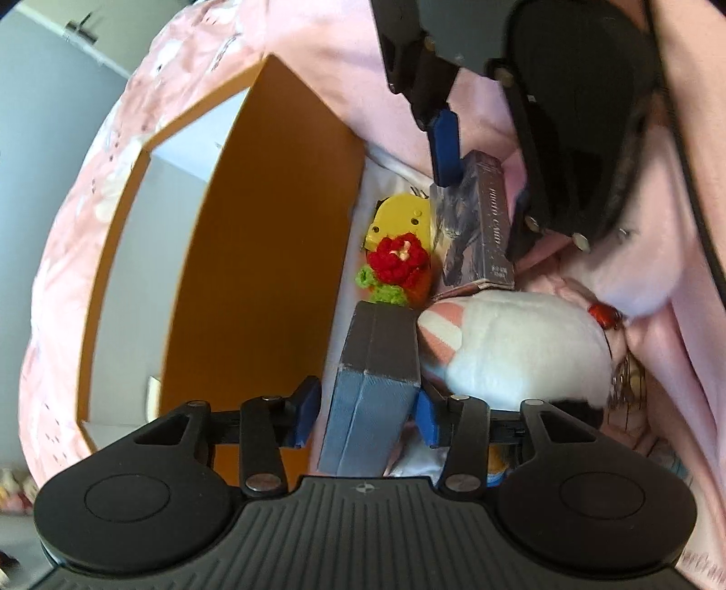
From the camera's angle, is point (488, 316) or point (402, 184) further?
point (402, 184)

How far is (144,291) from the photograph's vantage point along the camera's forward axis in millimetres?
284

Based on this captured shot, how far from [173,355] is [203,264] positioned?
0.043m

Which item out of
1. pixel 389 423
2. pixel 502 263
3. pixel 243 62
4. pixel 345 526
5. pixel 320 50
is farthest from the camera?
pixel 243 62

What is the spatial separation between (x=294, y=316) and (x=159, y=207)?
22.1cm

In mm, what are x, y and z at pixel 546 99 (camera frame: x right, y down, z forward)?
(46, -51, 63)

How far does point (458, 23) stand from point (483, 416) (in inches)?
4.21

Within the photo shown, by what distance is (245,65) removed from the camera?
11.89 inches

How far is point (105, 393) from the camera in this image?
9.66 inches

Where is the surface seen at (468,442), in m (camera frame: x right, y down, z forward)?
(0.025, 0.033, 0.074)

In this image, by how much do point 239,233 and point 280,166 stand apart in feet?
0.155

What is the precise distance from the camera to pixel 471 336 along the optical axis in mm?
123

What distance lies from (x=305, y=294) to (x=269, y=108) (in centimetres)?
11.1

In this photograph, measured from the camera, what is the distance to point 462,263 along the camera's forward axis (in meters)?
0.155

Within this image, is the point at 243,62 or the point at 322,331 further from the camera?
the point at 243,62

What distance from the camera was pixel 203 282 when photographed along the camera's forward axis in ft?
0.457

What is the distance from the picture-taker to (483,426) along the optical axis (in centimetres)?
8.0

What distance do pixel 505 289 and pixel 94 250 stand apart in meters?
0.480

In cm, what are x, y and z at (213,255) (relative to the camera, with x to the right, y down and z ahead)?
(-6.9, -2.3, 14.3)

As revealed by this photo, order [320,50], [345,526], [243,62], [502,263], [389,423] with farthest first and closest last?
[243,62], [320,50], [502,263], [389,423], [345,526]

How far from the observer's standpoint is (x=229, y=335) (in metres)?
0.153

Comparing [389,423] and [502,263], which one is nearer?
[389,423]

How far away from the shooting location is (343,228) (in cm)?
22.1
